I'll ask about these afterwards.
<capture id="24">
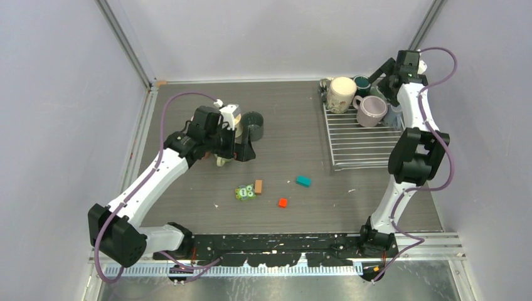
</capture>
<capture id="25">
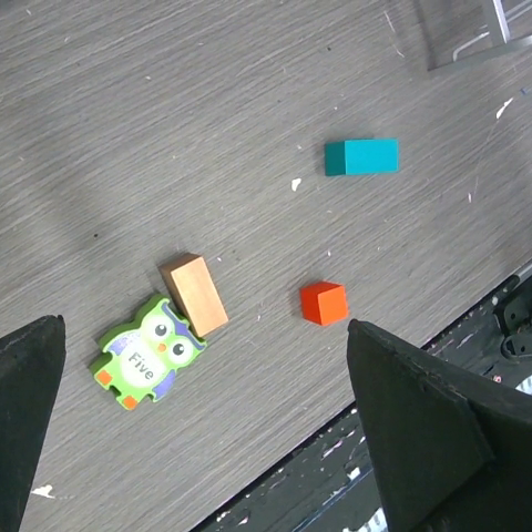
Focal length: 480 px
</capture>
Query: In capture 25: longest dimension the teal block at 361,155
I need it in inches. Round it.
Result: 2
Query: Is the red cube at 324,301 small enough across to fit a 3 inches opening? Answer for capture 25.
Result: yes
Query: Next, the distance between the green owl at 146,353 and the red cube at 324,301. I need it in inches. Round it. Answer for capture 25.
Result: 5
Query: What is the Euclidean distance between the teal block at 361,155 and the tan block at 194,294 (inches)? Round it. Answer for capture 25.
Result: 6
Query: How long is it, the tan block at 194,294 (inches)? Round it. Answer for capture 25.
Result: 2
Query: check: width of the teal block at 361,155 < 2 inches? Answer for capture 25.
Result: yes
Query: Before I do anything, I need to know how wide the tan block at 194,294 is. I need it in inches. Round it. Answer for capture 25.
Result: 1
